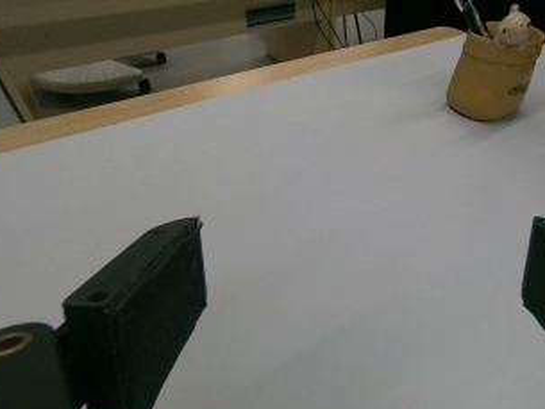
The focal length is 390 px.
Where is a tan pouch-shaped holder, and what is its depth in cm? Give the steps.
Location: (492, 74)
Endpoints: (460, 58), (527, 82)
Span in the image = sqrt((527 - 460)**2 + (82 - 58)**2) = 71 px
Actual span ~ 7.0 cm
Depth = focal length * actual span / span in the image = 390 * 7.0 / 71 = 38.5 cm
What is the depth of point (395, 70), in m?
0.500
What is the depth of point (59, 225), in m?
0.279
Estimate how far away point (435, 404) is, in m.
0.190
